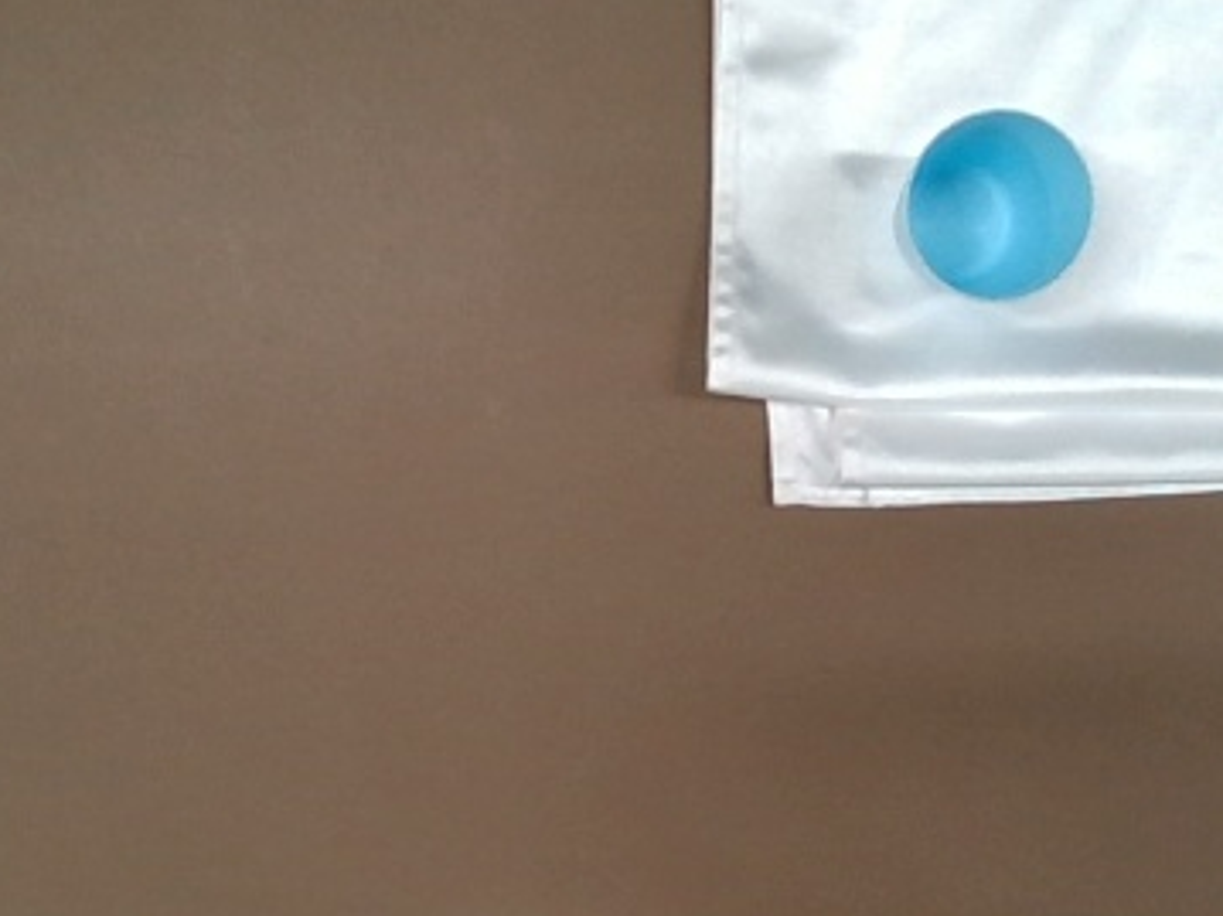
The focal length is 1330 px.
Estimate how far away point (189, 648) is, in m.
0.65
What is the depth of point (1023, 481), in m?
0.62
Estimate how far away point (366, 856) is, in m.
0.67
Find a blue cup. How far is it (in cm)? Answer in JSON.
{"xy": [1003, 209], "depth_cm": 55.9}
